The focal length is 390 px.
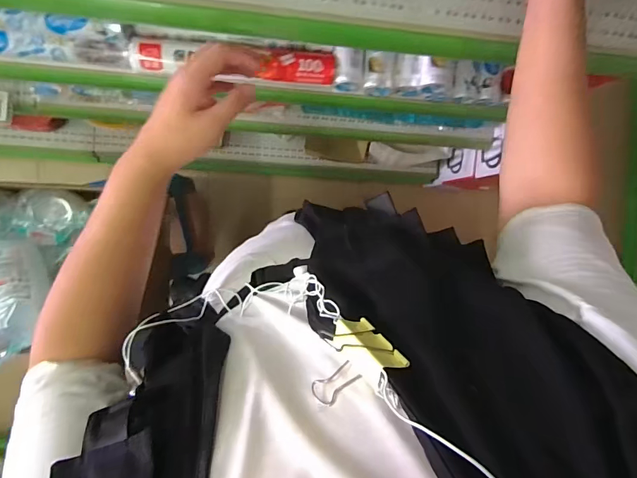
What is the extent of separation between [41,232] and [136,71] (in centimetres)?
40.0

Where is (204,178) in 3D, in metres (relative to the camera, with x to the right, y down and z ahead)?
(-0.474, -0.251, 1.631)

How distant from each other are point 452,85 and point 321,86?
270 millimetres

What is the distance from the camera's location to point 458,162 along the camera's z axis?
141.6cm

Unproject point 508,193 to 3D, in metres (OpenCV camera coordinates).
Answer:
(0.215, -0.051, 0.445)

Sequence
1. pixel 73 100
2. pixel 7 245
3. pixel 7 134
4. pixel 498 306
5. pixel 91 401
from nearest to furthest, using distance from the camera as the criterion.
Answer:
1. pixel 498 306
2. pixel 91 401
3. pixel 7 245
4. pixel 73 100
5. pixel 7 134

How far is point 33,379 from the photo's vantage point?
1.215 ft

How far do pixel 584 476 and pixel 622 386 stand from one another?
2.11 inches

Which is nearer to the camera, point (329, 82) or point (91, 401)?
point (91, 401)

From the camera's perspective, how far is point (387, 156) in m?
1.44

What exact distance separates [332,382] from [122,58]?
70.7cm

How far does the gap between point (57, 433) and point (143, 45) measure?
2.037 feet

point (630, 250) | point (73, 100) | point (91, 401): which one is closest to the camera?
point (91, 401)

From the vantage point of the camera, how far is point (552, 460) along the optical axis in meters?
0.19

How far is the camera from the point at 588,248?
1.125 feet

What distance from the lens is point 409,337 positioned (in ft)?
0.87

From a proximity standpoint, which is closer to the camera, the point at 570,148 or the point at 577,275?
the point at 577,275

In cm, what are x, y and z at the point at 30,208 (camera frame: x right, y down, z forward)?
(-60.8, -6.3, 82.6)

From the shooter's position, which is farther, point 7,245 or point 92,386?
point 7,245

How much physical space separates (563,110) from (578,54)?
6.8cm

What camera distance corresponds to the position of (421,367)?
245mm

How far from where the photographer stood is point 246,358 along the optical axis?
31.2cm

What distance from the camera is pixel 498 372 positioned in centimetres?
22.9
